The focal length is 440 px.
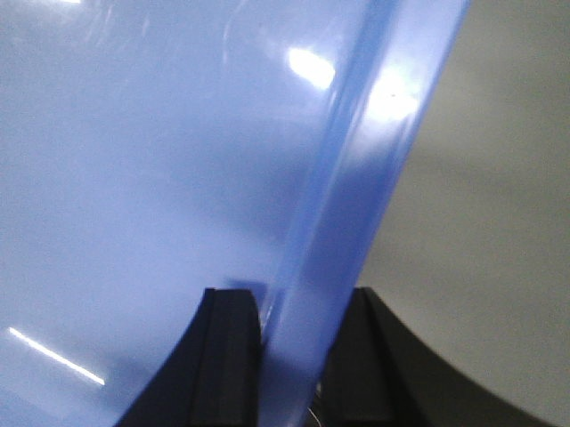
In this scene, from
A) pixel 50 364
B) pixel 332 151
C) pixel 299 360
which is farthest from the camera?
pixel 50 364

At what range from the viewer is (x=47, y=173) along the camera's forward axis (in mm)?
151

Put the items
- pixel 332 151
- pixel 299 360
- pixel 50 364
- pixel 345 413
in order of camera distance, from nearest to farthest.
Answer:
pixel 345 413
pixel 299 360
pixel 332 151
pixel 50 364

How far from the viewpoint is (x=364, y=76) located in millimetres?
118

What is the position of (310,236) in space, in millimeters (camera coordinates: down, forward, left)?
(9, 101, -6)

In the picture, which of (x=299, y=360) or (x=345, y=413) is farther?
(x=299, y=360)

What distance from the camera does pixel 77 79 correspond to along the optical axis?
0.471 ft

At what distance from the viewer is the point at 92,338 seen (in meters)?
0.159

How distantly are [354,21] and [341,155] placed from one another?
0.050m

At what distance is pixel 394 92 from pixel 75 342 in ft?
0.461

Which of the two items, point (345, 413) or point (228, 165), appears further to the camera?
point (228, 165)

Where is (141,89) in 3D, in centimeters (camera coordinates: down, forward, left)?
(-3.5, 14.2, 4.6)

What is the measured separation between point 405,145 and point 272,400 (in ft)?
0.217

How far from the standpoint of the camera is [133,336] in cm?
15.8

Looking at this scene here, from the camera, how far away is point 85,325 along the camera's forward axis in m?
0.158

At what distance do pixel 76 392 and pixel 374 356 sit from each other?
13.1 cm

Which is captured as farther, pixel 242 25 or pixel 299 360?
pixel 242 25

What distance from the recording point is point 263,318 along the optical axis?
11.8cm

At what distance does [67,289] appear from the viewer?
0.157m

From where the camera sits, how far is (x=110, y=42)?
139 millimetres

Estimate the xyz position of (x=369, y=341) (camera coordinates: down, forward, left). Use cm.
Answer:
(2.8, 8.7, -1.7)

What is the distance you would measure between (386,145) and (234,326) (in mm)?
50

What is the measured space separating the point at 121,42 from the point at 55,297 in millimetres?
92
